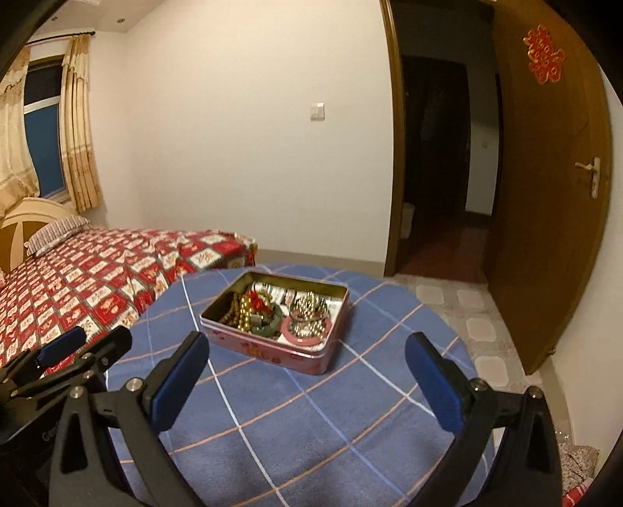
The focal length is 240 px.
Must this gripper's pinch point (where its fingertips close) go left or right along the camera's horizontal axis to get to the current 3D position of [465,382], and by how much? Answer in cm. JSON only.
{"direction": "right", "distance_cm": 5.8}

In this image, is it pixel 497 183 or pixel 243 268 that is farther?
pixel 497 183

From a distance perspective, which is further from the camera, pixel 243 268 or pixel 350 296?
pixel 243 268

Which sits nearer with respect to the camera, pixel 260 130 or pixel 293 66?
pixel 293 66

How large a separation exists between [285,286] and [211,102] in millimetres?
1572

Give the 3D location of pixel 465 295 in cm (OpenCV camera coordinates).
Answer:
(105.0, 18.6, 128.5)

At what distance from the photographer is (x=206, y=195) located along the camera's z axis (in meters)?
1.660

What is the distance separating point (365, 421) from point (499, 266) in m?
1.557

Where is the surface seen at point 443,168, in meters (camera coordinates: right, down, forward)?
(1.670, -1.167, 2.329)

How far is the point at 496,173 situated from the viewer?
2090mm

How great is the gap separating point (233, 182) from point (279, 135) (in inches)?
18.43

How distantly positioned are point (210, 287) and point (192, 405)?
10.29 inches

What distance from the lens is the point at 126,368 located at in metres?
0.272

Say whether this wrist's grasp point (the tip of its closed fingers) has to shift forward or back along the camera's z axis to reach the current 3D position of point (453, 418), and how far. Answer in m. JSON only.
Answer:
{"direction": "back", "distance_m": 0.071}

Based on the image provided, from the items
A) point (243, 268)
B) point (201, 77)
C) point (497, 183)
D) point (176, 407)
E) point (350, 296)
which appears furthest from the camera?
point (497, 183)

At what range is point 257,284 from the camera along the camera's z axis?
1.487 feet

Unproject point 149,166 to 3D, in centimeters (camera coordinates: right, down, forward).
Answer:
(-139.0, -89.9, 168.2)

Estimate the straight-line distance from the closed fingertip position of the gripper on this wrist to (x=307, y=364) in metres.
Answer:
0.170

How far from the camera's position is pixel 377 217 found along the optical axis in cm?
138.5

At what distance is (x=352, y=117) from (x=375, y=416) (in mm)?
1364

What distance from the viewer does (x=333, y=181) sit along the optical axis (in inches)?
53.25

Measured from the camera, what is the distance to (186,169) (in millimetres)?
1593

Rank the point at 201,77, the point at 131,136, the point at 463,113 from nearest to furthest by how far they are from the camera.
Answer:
the point at 201,77
the point at 131,136
the point at 463,113

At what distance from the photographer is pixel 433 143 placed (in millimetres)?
2217

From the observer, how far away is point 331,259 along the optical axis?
162.2 cm

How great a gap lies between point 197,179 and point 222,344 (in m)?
1.652

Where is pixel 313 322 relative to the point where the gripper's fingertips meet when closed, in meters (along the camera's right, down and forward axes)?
(0.013, 0.048, 0.221)
